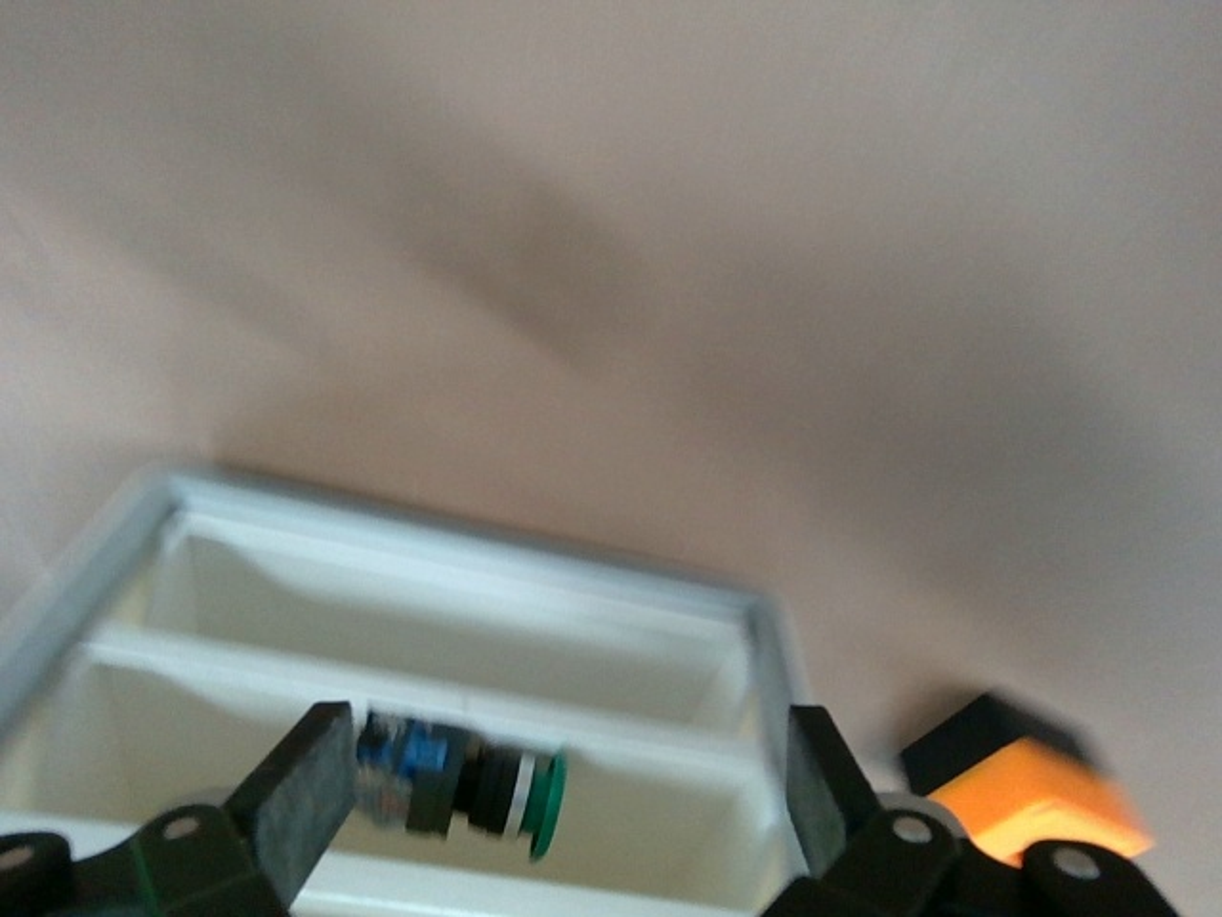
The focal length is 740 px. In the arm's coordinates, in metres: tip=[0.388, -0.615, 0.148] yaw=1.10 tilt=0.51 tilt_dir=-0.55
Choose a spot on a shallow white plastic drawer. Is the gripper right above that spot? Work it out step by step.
Shallow white plastic drawer: at (449, 633)
Spot straight below the gripper: (604, 400)
Gap right in the image ≈ -0.073 m
Gap up in the image ≈ -0.111 m
Image right, in the arm's axes = (cos(yaw), sin(yaw)) = (cos(1.10), sin(1.10)) = (0.454, 0.891)
Image up, in the arm's axes = (-sin(yaw), cos(yaw)) = (-0.891, 0.454)
Move = gap right × image right + gap up × image up = -0.073 × (0.454, 0.891) + (-0.111) × (-0.891, 0.454) = (0.066, -0.115) m
New position = tip + move = (0.388, -0.615) + (0.066, -0.115) = (0.454, -0.730) m
Length of the move = √(0.066² + (-0.115)²) = 0.133 m
Lined up (within 0.02 m)? 0.133 ≥ 0.02, so no
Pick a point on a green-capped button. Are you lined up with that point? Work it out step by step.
Green-capped button: at (468, 788)
Spot straight below the gripper: (604, 400)
Gap right in the image ≈ -0.046 m
Gap up in the image ≈ -0.097 m
Image right, in the arm's axes = (cos(yaw), sin(yaw)) = (cos(1.10), sin(1.10)) = (0.454, 0.891)
Image up, in the arm's axes = (-sin(yaw), cos(yaw)) = (-0.891, 0.454)
Move = gap right × image right + gap up × image up = -0.046 × (0.454, 0.891) + (-0.097) × (-0.891, 0.454) = (0.066, -0.085) m
New position = tip + move = (0.388, -0.615) + (0.066, -0.085) = (0.454, -0.700) m
Length of the move = √(0.066² + (-0.085)²) = 0.108 m
Lined up (within 0.02 m)? 0.108 ≥ 0.02, so no
